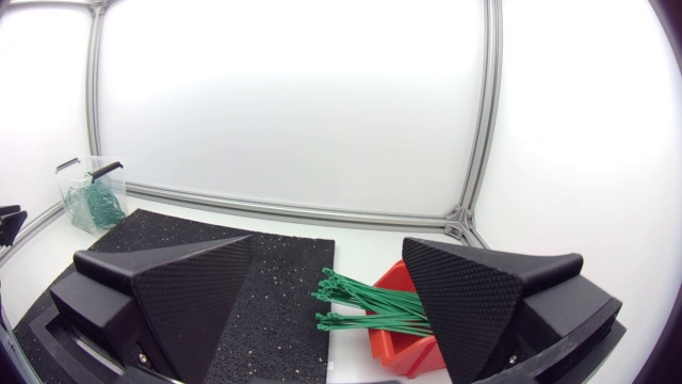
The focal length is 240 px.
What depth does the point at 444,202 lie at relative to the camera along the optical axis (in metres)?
0.655

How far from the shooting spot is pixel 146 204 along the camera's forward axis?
0.617 m

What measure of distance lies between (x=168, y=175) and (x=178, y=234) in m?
0.275

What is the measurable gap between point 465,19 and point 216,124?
0.739 m

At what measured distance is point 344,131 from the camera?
602 mm

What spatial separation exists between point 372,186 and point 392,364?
0.477 m

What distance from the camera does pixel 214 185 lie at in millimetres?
670

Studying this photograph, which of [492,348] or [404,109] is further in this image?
[404,109]

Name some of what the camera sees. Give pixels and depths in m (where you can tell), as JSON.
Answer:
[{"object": "red box", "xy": [400, 344], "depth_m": 0.297}, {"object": "ties", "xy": [368, 304]}]

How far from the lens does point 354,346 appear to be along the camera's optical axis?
30.6 centimetres

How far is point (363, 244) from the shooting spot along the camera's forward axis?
57.3 cm

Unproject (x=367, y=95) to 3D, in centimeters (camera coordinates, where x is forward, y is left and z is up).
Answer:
(56.7, -8.8, 20.7)

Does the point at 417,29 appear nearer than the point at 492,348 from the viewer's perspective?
No

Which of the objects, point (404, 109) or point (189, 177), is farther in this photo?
point (189, 177)

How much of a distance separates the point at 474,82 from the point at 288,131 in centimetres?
52.0

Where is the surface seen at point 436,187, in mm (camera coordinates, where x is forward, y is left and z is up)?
(641, -297, -21)

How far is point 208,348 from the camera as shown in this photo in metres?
0.060

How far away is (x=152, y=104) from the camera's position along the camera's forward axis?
584 mm
